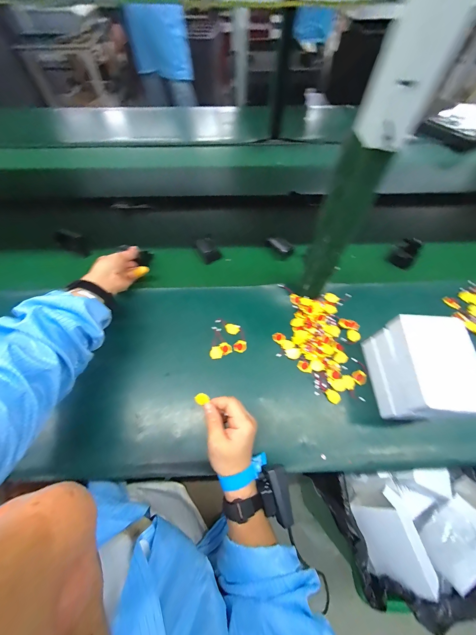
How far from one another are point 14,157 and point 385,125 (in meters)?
1.217

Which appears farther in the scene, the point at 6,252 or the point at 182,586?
the point at 6,252

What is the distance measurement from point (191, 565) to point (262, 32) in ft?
5.495

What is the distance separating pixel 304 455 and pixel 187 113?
54.65 inches

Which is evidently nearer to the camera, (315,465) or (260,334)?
(315,465)

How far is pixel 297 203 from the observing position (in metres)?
0.663

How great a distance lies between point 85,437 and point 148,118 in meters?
1.321

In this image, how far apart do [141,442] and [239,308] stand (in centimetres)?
30.0

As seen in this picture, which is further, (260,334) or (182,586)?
(260,334)

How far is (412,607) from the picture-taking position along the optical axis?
400mm

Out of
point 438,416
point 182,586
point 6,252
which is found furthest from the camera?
point 6,252

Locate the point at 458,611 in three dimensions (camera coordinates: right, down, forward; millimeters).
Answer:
(388, 515, 410)

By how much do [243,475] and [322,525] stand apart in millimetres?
840

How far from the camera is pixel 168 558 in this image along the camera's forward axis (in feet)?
0.820

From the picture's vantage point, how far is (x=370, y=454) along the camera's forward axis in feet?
1.224

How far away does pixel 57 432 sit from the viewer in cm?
38.0

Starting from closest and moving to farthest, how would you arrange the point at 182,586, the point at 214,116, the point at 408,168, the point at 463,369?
the point at 182,586, the point at 463,369, the point at 408,168, the point at 214,116

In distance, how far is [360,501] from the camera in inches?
18.56

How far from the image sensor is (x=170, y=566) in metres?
0.243

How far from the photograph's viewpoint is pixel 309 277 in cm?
44.5

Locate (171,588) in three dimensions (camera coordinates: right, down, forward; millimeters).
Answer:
(-63, 259, 223)

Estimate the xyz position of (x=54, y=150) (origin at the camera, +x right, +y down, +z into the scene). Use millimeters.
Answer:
(-682, -621, 866)

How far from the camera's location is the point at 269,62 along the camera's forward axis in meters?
1.105
